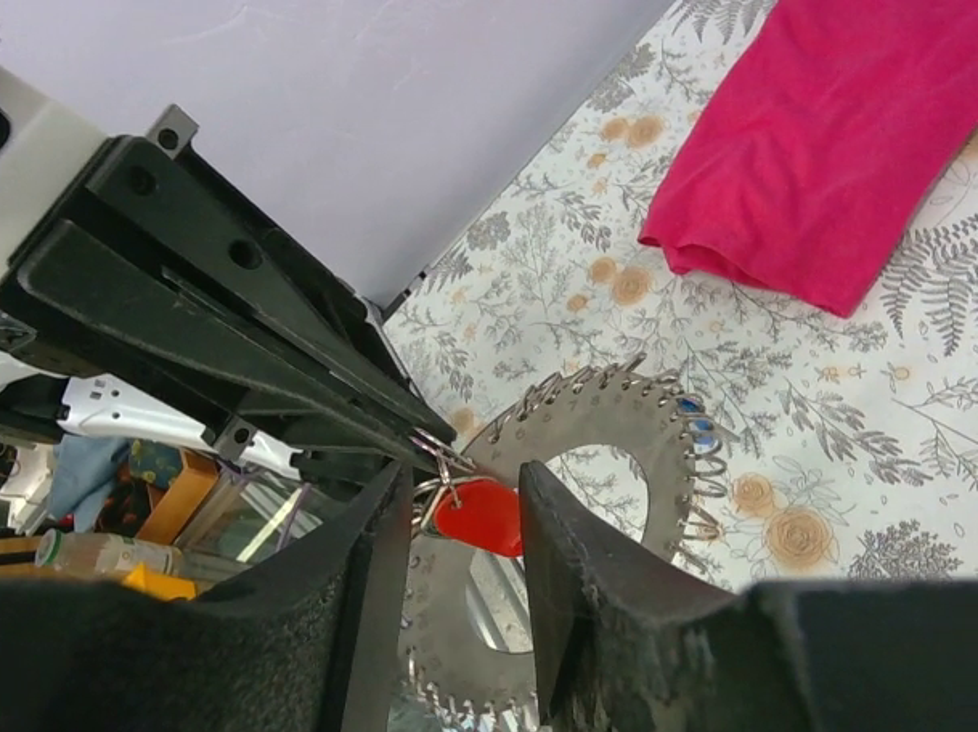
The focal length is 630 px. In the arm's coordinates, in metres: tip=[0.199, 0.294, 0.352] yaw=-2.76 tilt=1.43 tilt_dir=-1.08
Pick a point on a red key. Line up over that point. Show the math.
Red key: at (484, 520)
Spot straight below the gripper: (817, 640)
Gap right in the picture ≈ -0.018 m
Gap up in the picture ≈ -0.001 m
Picture right, in the arm's axes = (cos(yaw), sin(yaw)) = (cos(-2.76), sin(-2.76)) = (-0.928, -0.372)
Picture up, in the arm's axes = (-sin(yaw), cos(yaw)) = (0.372, -0.928)
Move = gap right × picture right + gap up × picture up = -0.018 × (-0.928, -0.372) + (-0.001) × (0.372, -0.928) = (0.016, 0.008) m
New position = tip + move = (0.199, 0.294) + (0.016, 0.008) = (0.215, 0.302) m
Length of the move = √(0.016² + 0.008²) = 0.018 m
Lined up already (within 0.02 m)? 0.018 < 0.02, so yes
